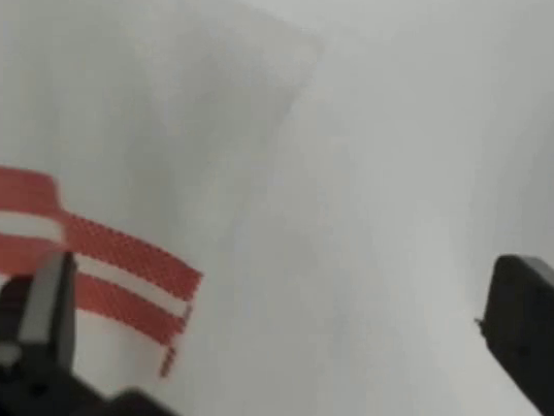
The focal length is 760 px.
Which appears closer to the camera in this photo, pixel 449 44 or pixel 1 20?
pixel 1 20

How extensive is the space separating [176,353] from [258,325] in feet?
0.094

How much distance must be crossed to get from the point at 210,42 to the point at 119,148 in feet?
0.134

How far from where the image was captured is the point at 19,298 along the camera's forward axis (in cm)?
13.1

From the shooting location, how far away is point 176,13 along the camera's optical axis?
0.215m

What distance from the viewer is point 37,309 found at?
0.126 meters

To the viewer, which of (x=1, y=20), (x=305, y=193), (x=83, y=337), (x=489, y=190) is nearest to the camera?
(x=1, y=20)

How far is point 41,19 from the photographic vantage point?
0.202 meters

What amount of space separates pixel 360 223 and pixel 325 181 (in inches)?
0.78

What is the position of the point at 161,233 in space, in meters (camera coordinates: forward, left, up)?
(0.232, 0.036, -0.008)

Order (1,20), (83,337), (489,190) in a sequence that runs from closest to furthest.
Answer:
(1,20) → (83,337) → (489,190)

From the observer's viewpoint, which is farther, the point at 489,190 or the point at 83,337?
the point at 489,190

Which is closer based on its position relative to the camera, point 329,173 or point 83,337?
point 83,337

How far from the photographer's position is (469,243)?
273mm

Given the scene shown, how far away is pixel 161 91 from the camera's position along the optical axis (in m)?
0.220

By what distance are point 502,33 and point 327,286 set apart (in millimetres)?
97

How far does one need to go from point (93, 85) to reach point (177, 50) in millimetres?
27

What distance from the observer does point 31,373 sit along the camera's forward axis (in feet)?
0.349

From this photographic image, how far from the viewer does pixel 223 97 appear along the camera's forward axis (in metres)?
0.227

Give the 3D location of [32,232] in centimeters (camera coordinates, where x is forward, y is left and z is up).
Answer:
(21.3, 7.1, -0.7)

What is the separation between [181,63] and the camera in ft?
0.721

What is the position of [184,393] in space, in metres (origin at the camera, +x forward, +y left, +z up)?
(0.250, 0.031, -0.061)

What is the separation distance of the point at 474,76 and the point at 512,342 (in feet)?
0.384
